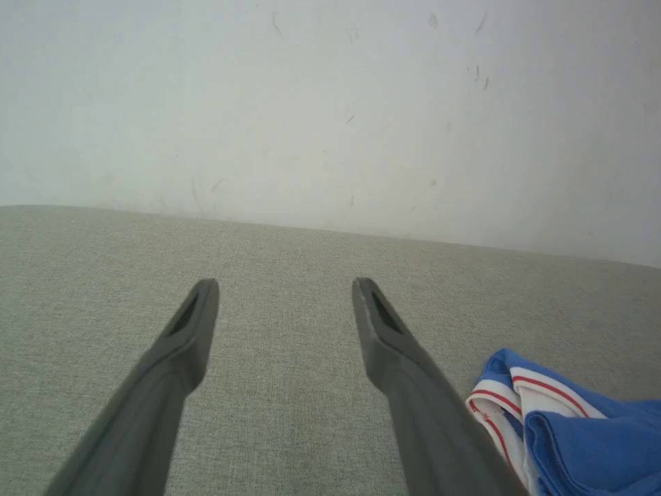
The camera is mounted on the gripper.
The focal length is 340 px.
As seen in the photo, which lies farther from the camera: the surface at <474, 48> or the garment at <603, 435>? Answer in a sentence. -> The surface at <474, 48> lies farther out.
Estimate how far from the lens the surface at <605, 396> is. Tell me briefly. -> 242 mm.
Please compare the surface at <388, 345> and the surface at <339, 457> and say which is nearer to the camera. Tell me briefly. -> Looks like the surface at <388, 345>.
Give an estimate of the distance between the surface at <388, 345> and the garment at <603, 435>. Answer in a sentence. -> I get 209 mm.
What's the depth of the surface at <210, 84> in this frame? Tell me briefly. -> Around 458 mm.
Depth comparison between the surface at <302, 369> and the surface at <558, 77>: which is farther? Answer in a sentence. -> The more distant is the surface at <558, 77>.
